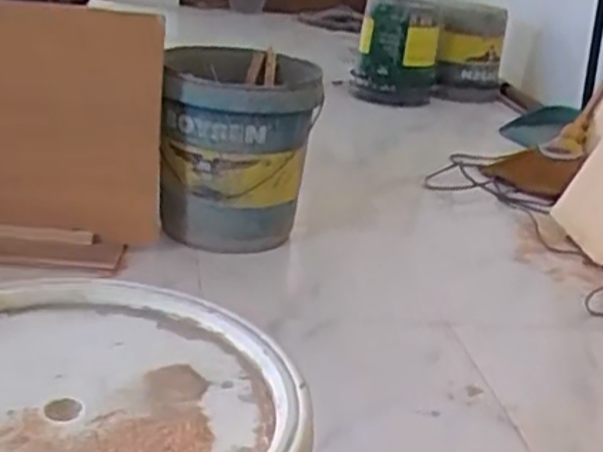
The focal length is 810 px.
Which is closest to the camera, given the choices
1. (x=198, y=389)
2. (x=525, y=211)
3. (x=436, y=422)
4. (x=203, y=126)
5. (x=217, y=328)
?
(x=198, y=389)

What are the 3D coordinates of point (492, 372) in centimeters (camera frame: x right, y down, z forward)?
(27.4, 21.1, 116.1)

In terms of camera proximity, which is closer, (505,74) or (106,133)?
(106,133)

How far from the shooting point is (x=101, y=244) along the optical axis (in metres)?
1.30

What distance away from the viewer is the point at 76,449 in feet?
1.47

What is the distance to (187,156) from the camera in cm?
135.1

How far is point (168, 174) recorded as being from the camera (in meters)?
1.35

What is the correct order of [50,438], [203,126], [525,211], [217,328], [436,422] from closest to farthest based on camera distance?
[50,438], [217,328], [436,422], [203,126], [525,211]

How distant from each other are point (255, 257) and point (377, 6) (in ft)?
4.16

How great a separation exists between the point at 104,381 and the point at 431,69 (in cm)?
222.6

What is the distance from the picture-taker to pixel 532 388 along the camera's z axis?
113.8 cm

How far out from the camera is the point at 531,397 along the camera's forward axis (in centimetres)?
112.1

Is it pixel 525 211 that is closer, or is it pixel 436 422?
pixel 436 422

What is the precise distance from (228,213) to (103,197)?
0.26m

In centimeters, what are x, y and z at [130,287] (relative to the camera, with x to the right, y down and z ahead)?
(-13.0, 4.7, 60.8)

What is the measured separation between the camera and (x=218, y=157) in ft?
4.45

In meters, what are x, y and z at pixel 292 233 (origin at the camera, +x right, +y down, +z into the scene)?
(-0.016, 0.013, 1.472)

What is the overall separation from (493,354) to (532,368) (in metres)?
0.06

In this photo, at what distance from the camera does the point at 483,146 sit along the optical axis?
238.0 cm

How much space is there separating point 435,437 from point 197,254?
21.97 inches

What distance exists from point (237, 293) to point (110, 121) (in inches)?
13.78

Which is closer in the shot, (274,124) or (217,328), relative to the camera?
(217,328)

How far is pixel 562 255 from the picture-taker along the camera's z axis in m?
1.63
